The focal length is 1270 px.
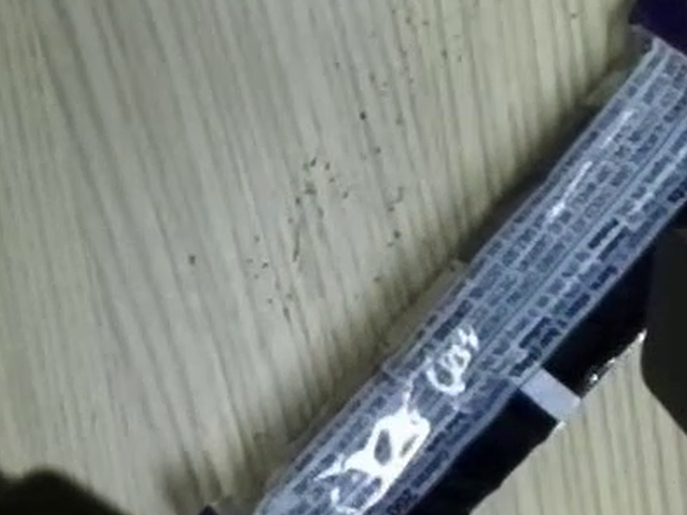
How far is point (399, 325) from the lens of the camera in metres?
0.273

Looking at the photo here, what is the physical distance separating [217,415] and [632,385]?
8.9 cm

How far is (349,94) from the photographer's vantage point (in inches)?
10.28

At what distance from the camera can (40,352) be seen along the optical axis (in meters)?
0.262

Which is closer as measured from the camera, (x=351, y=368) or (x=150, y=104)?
(x=150, y=104)

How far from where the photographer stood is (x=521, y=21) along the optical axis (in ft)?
0.868

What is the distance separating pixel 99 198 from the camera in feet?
0.837

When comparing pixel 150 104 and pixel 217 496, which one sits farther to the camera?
pixel 217 496

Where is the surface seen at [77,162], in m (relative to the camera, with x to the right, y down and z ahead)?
(-0.053, -0.019, 0.252)

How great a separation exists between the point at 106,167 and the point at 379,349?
0.068 m

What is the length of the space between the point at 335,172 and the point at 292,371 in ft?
0.144

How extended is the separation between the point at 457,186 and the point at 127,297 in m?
0.071

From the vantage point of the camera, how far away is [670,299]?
0.167m

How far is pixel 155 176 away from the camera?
0.257 meters

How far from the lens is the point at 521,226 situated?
26.6 centimetres

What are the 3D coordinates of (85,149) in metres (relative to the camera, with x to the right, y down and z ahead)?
(-0.051, -0.021, 0.252)

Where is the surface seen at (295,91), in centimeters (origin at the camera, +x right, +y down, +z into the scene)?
(-1.0, -3.4, 25.8)

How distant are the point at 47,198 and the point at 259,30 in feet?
0.179

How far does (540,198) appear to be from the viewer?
10.46 inches

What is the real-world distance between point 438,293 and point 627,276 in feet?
0.119
